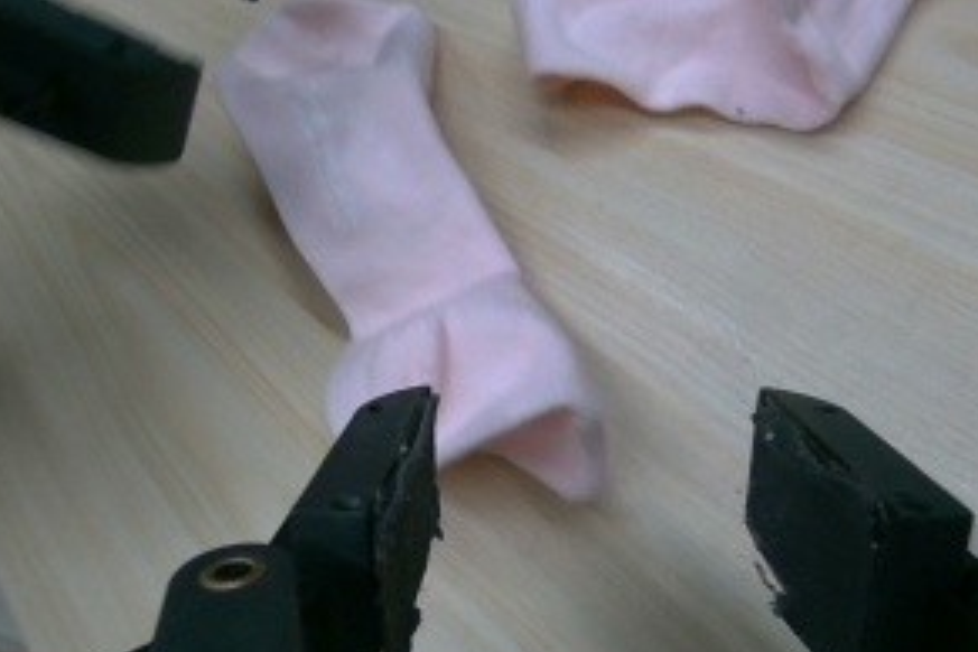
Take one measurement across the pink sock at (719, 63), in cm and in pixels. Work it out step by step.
True size ≈ 8.1 cm
Endpoints: (529, 63), (875, 63)
Size in the image = 875 - 529 = 346 px
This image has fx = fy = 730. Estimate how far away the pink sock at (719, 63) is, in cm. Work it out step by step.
Depth = focal length · true size / size in the image = 730 · 8.1 / 346 = 17.1 cm
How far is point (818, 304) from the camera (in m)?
0.145
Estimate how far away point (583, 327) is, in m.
0.159
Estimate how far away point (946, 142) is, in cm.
15.4
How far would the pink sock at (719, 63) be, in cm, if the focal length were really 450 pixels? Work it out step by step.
Depth = focal length · true size / size in the image = 450 · 8.1 / 346 = 10.5 cm
